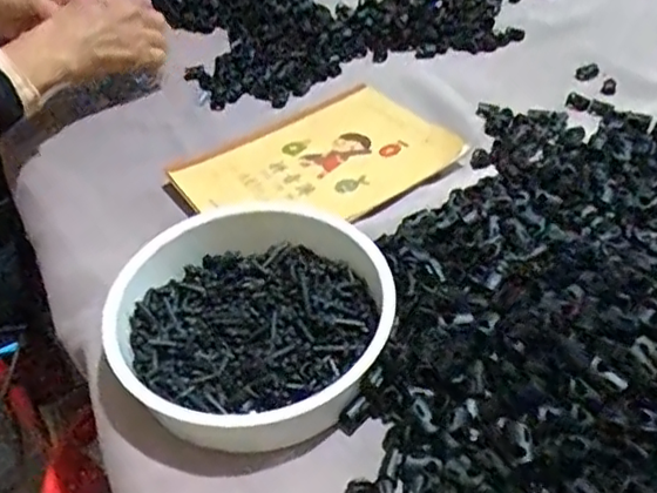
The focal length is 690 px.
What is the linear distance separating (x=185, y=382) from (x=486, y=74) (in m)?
0.440

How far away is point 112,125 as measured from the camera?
0.620 meters

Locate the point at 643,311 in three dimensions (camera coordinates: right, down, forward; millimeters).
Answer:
(159, 33, 349)

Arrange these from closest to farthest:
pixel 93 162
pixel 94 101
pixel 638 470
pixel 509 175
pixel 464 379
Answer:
pixel 638 470 < pixel 464 379 < pixel 509 175 < pixel 93 162 < pixel 94 101

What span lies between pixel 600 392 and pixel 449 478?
3.28 inches

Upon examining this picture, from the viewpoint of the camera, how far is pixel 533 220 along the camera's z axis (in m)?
0.443

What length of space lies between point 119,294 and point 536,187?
284mm

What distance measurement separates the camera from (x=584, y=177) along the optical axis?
0.486 m

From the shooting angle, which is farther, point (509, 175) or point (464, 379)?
point (509, 175)

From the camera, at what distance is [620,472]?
309 mm

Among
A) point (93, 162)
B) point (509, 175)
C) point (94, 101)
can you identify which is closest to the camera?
point (509, 175)

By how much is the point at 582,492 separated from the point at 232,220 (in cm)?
25.6

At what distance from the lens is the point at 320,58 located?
2.227ft

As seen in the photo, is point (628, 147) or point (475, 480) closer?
point (475, 480)

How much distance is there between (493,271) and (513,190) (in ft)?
0.307

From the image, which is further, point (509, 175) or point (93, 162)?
point (93, 162)

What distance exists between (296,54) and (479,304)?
0.378 meters

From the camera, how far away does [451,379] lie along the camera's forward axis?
368 millimetres

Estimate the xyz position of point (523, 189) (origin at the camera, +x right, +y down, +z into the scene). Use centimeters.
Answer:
(13.4, -3.9, 47.6)

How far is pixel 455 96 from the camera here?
0.654m

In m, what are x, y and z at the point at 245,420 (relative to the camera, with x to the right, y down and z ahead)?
(-0.041, 0.086, 0.341)

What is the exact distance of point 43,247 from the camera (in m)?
0.563

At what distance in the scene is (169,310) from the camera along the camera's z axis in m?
0.419
